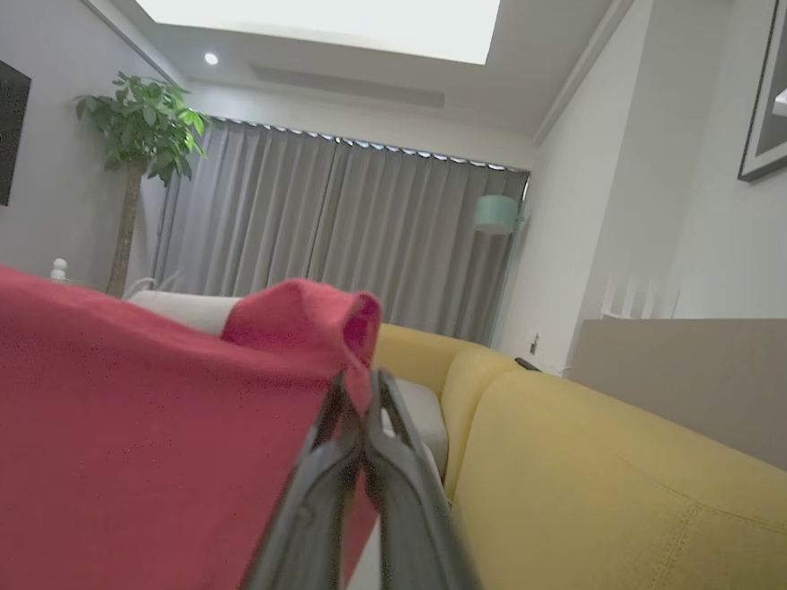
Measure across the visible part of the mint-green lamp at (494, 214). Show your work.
Actual size ≈ 28.9 cm
Edge pixels: (475, 214), (519, 214)
Size in the image = 519 - 475 = 44 px
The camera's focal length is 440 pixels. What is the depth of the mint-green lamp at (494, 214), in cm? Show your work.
Depth = focal length · actual size / size in the image = 440 · 28.9 / 44 = 289.0 cm
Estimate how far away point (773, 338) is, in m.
0.691
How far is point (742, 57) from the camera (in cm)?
138.4
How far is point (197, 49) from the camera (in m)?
3.331
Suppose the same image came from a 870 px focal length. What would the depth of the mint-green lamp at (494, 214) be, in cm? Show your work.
Depth = focal length · actual size / size in the image = 870 · 28.9 / 44 = 571.4 cm
